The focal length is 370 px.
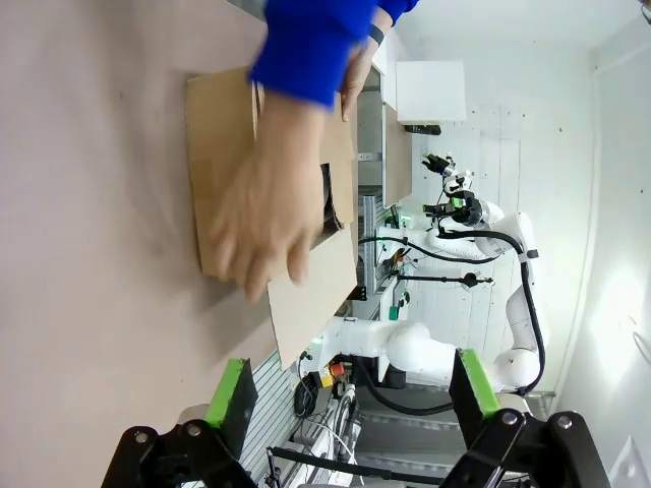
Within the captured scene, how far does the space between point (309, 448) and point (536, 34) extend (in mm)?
3202

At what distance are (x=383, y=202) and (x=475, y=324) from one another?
6.849 ft

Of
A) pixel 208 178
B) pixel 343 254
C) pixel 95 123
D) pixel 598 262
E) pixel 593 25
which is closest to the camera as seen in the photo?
pixel 95 123

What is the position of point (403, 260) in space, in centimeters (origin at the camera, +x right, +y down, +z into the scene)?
(57.0, 8.1, 266.8)

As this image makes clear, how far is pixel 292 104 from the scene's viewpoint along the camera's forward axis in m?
0.304

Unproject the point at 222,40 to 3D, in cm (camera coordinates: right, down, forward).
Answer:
(-14.6, -29.6, 44.9)

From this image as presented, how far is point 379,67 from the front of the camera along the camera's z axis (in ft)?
4.397

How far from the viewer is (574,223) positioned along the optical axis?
2755mm

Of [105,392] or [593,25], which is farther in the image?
[593,25]

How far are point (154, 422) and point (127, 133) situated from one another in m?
0.326

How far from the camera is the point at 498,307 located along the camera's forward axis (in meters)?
3.275

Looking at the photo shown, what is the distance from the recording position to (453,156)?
3.062 meters

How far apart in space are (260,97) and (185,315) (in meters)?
0.276

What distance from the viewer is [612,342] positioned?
223.1cm

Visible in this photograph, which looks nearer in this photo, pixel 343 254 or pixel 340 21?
pixel 340 21

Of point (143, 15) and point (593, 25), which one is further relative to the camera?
point (593, 25)

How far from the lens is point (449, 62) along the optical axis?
1984mm

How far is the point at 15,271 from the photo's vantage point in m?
0.221

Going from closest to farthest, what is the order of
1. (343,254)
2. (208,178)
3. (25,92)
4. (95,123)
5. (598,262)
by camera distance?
1. (25,92)
2. (95,123)
3. (208,178)
4. (343,254)
5. (598,262)

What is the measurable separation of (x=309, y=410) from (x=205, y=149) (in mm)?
1015

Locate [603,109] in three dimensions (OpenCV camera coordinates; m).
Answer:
(2.341, -1.183, 2.309)

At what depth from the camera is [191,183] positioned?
43.0 cm

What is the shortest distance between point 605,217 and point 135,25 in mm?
3349
